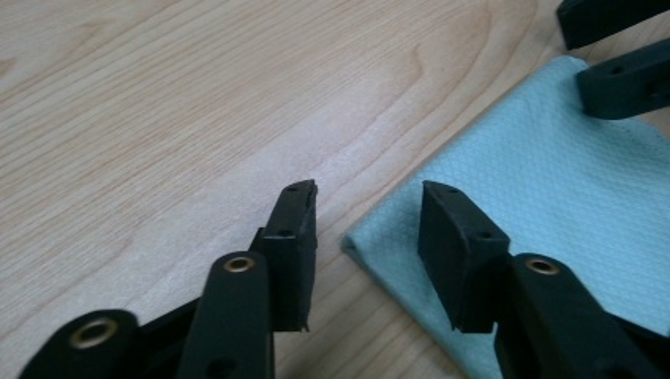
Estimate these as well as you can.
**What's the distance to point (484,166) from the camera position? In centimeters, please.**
From the lens, point (484,166) is about 10.7 cm away.

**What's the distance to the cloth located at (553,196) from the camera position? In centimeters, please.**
From the lens, the cloth located at (553,196) is about 12.3 cm away.

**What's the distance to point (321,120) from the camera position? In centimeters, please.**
From the lens, point (321,120) is about 13.1 cm away.

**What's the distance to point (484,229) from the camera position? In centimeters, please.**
From the lens, point (484,229) is about 7.1 cm away.

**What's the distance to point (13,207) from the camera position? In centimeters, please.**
From the lens, point (13,207) is about 10.9 cm away.

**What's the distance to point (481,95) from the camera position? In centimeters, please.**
From the lens, point (481,95) is about 14.2 cm away.

